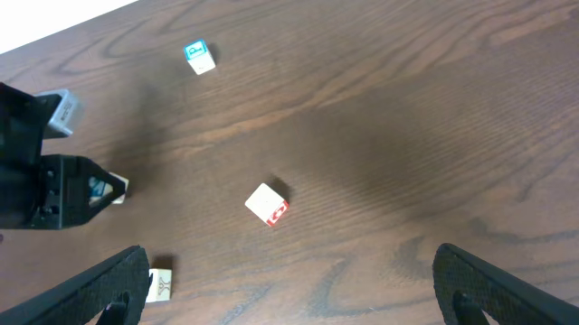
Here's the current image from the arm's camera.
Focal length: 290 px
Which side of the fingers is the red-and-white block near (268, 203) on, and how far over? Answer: 0.020m to the left or so.
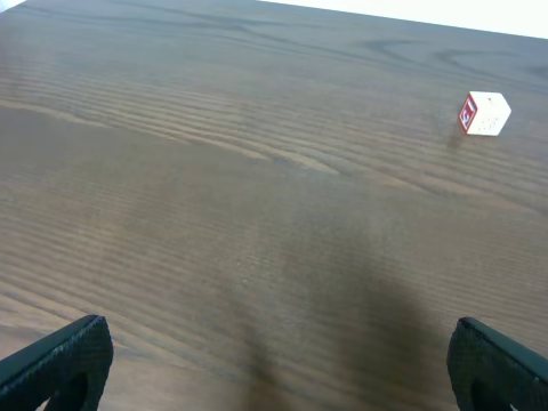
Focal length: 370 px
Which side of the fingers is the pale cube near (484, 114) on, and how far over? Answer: 0.190m to the right or so.
